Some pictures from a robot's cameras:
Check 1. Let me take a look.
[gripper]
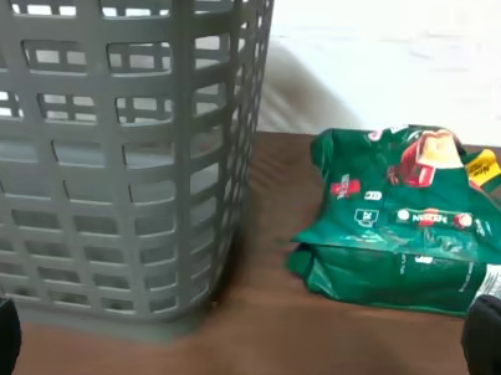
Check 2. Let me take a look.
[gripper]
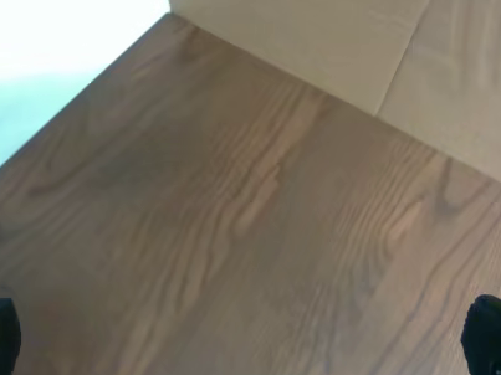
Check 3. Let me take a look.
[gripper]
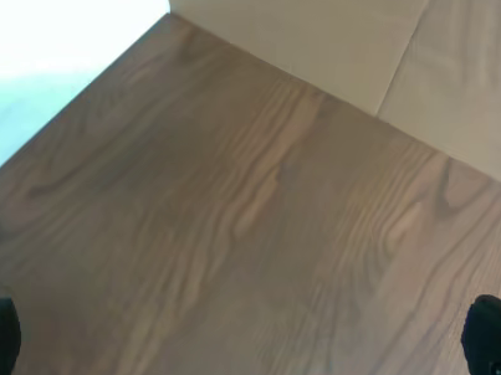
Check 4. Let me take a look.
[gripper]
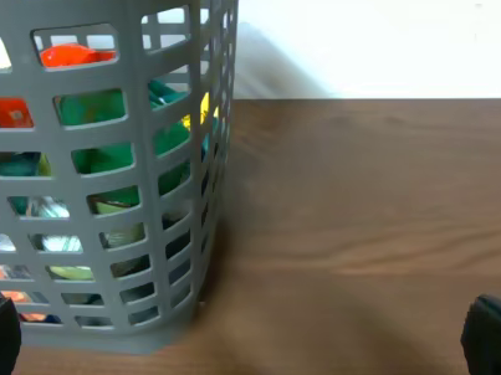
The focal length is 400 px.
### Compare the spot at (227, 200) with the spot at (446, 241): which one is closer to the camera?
spot at (446, 241)

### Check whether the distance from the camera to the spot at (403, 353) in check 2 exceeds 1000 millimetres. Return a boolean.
false

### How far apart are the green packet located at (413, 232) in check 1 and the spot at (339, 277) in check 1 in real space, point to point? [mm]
57

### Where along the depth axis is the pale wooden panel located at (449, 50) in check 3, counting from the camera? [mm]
458

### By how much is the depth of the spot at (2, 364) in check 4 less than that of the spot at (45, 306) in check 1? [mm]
168

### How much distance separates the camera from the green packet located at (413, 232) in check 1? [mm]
268

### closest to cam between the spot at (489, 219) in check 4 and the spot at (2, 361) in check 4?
spot at (2, 361) in check 4

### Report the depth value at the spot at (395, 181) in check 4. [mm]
428

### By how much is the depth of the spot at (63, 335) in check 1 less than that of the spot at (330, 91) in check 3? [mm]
373

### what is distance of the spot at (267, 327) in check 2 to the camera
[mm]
491

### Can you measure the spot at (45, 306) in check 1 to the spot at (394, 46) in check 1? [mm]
547

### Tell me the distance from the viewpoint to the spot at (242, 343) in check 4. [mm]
277

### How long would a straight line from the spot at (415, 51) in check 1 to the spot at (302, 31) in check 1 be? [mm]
167

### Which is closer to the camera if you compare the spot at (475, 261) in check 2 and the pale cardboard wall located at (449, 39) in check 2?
pale cardboard wall located at (449, 39) in check 2

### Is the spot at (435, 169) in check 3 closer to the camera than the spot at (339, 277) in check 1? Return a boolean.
false

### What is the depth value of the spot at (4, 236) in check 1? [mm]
213

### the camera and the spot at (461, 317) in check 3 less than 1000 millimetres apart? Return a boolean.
true

